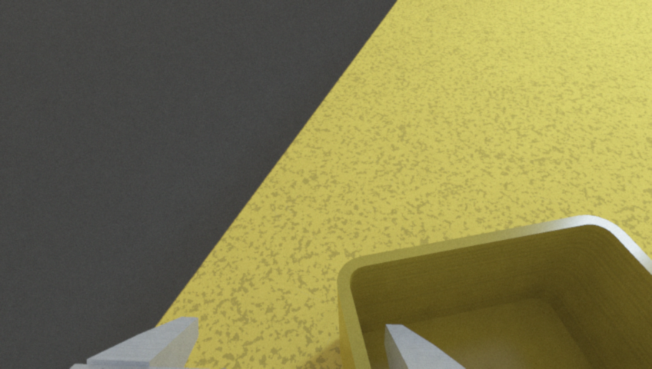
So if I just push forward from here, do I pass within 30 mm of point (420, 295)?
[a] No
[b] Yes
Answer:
a
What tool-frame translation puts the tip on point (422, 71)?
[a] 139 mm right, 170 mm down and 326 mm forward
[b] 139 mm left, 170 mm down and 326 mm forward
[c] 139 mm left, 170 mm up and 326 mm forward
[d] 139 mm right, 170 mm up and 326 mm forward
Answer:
d
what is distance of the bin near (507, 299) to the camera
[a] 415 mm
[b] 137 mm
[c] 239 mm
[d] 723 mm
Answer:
c
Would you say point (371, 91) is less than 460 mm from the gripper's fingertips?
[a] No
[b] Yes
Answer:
b
